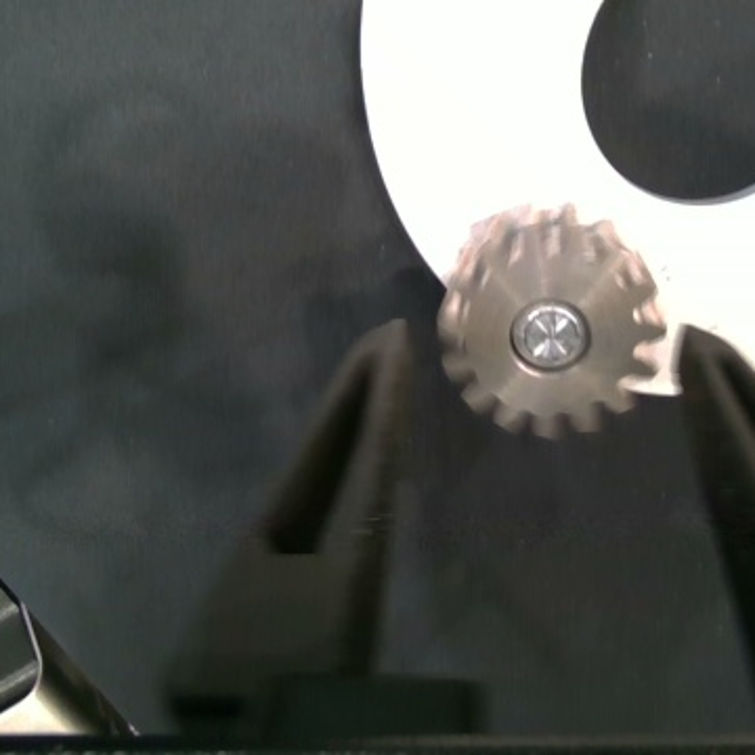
### The gear — depth (mm)? Digits only.
121

### Edge to edge, how wide is the gear (mm)? Digits only.
40

